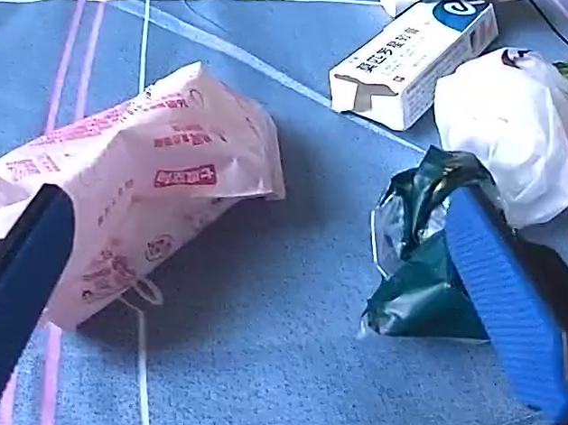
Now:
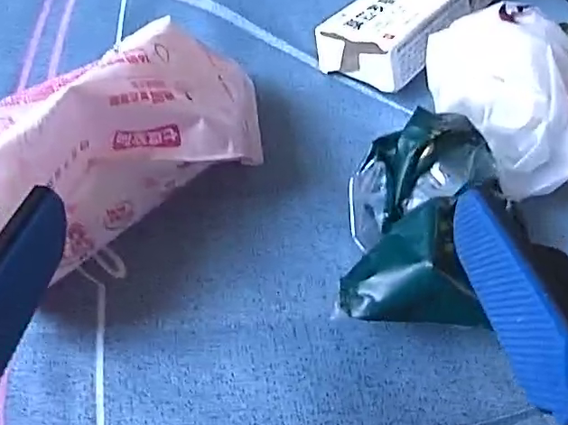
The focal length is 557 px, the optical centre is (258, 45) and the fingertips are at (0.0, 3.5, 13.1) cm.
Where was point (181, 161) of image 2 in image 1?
[215, 197]
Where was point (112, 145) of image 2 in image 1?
[154, 184]
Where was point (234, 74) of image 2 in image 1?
[258, 115]
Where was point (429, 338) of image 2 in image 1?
[443, 352]
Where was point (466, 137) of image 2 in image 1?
[474, 173]
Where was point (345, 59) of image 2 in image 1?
[357, 99]
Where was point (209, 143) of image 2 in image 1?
[242, 180]
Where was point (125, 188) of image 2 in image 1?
[165, 222]
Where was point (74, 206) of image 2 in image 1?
[119, 240]
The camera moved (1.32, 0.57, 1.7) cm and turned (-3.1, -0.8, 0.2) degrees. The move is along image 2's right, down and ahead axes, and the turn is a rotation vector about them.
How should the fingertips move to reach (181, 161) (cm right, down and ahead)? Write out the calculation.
Same point in image 1: (215, 197)
Lens distortion: small
Without the rotation = (215, 197) rotated by (3.1, 0.8, -0.2) degrees = (224, 165)
Shift in x = 224 - 181 = 43 px
Pixels from centre = 224 - 258 = -34 px
Depth = (focal length × move right - pixels from centre × move ahead) / shift = (557 × 1.32 - (-34) × 1.7) / 43 = (735.24 - (-57.8)) / 43 = 793.04 / 43 = 18.4 cm
Right of the camera = (x - centre x) × depth / focal length = (181 - 258) × 18.4 / 557 = -2.5 cm
Down from the camera = (y - centre y) × depth / focal length = (161 - 45) × 18.4 / 557 = 3.8 cm
Offset = (right, down, depth) - fingertips = (-2.5, 3.8, 18.4) - (0.0, 3.5, 13.1) = (-2.5, 0.3, 5.3) cm
Would the fingertips close on that exact spot? no
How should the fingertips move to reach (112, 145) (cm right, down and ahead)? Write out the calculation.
Same point in image 1: (154, 184)
Lens distortion: small
Without the rotation = (154, 184) rotated by (3.1, 0.8, -0.2) degrees = (164, 152)
Shift in x = 164 - 112 = 52 px
Pixels from centre = 164 - 258 = -94 px
Depth = (focal length × move right - pixels from centre × move ahead) / shift = (557 × 1.32 - (-94) × 1.7) / 52 = (735.24 - (-159.8)) / 52 = 895.04 / 52 = 17.2 cm
Right of the camera ≈ -4.7 cm
Down from the camera ≈ 3.2 cm
Offset = (right, down, depth) - fingertips = (-4.7, 3.2, 17.2) - (0.0, 3.5, 13.1) = (-4.7, -0.3, 4.1) cm
Would the fingertips close on that exact spot? no
